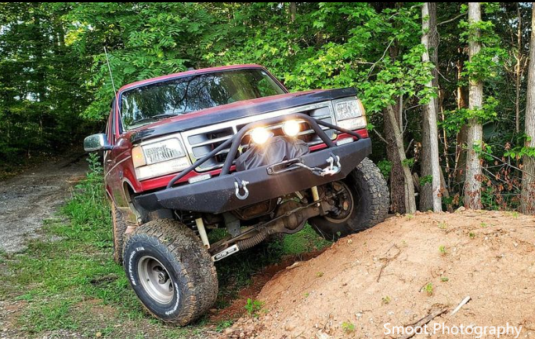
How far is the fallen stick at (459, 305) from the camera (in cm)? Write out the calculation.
Opposite edges: (450, 314), (470, 296)
Physical size ~ 17.5 cm
Size in pixels = sqrt((470 - 450)**2 + (314 - 296)**2) = 27 px
Focal length ~ 490 px
Depth = focal length * physical size / size in pixels = 490 * 17.5 / 27 = 317.6 cm
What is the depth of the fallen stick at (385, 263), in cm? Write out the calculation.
Opposite edges: (400, 247), (375, 279)
Physical size ~ 33.2 cm
Size in pixels = sqrt((400 - 375)**2 + (279 - 247)**2) = 41 px
Depth = focal length * physical size / size in pixels = 490 * 33.2 / 41 = 396.8 cm
